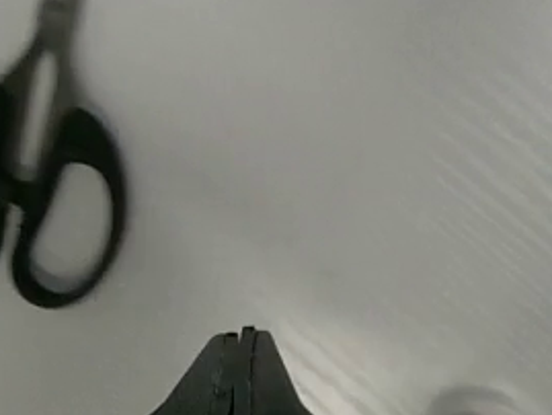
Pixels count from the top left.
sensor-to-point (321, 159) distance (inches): 8
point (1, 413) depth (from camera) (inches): 9
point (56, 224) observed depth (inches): 8
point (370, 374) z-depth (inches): 8
